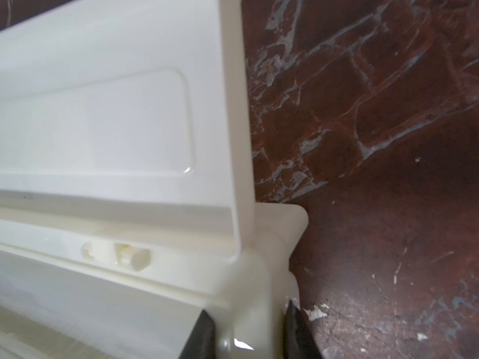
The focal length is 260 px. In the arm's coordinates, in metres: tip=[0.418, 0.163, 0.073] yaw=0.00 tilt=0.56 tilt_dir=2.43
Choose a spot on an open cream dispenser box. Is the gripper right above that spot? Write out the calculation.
Open cream dispenser box: pixel (63, 126)
Spot straight below the gripper: (249, 317)
Offset right in the picture ≈ -0.063 m
Offset up in the picture ≈ 0.064 m
Picture right, in the arm's axes = (cos(yaw), sin(yaw)) = (cos(0.00), sin(0.00)) = (1.000, 0.000)
Picture up, in the arm's axes = (-sin(yaw), cos(yaw)) = (0.000, 1.000)
Move = offset right × picture right + offset up × picture up = -0.063 × (1.000, 0.000) + 0.064 × (0.000, 1.000) = (-0.063, 0.064) m
Goal = tip + move = (0.418, 0.163) + (-0.063, 0.064) = (0.355, 0.227) m
Distance to move = √((-0.063)² + 0.064²) = 0.090 m
Lined up (within 0.02 m)? 0.090 ≥ 0.02, so no
